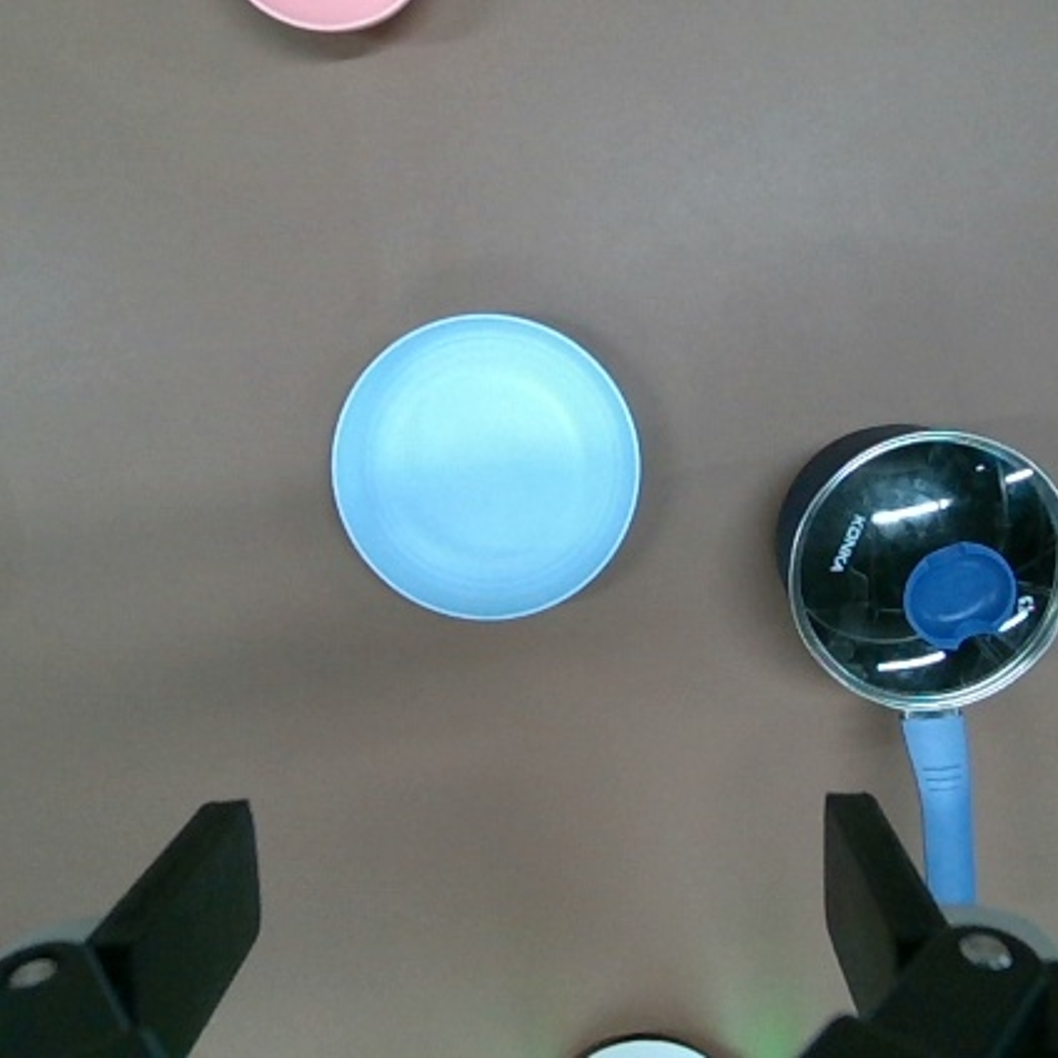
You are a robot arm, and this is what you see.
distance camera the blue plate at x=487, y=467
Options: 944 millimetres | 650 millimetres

650 millimetres

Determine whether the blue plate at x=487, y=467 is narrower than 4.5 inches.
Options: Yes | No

No

